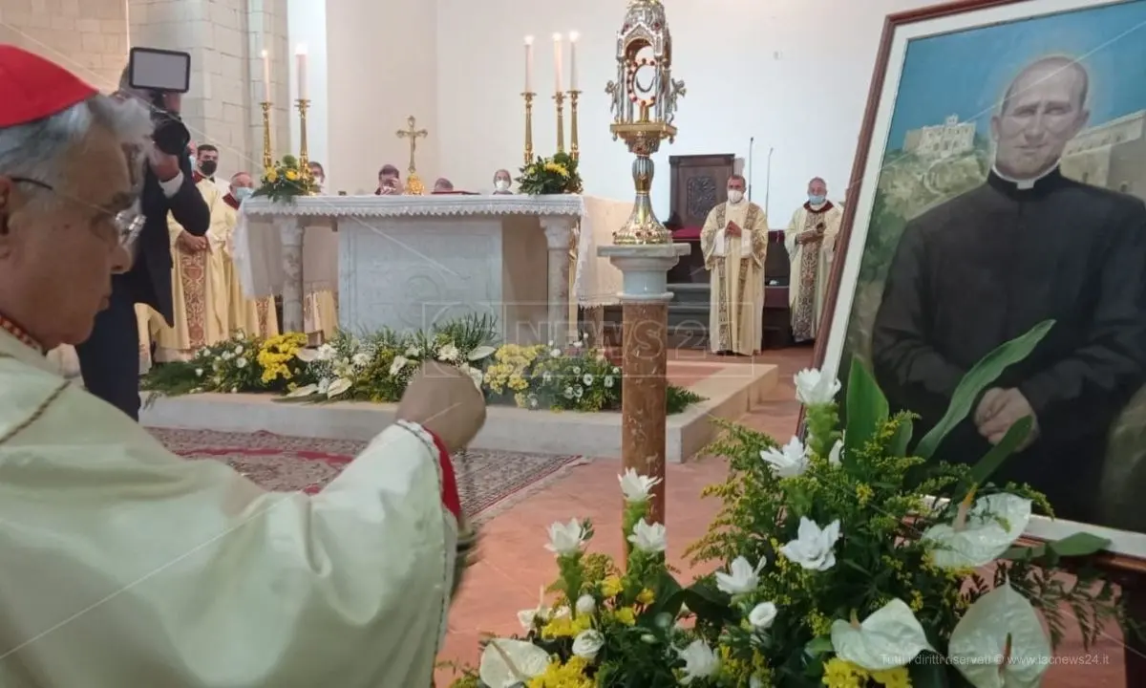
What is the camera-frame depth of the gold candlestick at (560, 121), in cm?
509.4
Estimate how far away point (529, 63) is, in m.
5.287
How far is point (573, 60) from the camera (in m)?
4.996
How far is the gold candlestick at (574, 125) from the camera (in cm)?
493.0
